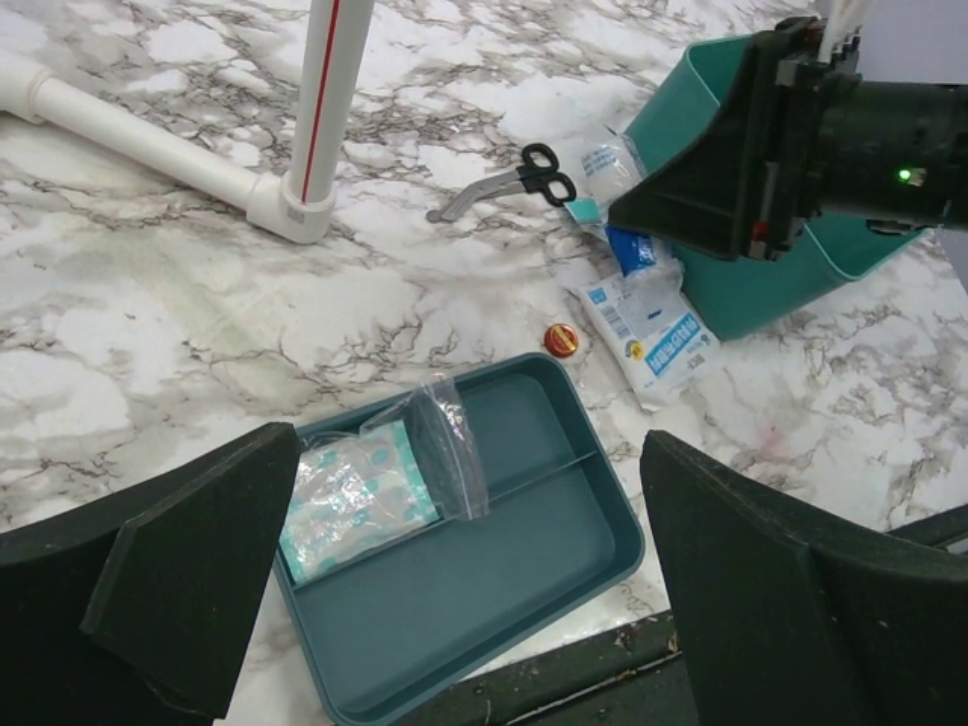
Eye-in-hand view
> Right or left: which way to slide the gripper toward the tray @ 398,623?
left
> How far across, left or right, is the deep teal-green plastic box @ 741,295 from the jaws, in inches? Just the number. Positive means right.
8.3
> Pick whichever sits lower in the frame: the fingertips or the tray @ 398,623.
the tray @ 398,623
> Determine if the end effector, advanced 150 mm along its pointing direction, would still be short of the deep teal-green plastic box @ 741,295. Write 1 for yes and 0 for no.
1
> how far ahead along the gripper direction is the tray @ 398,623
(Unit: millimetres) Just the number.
22
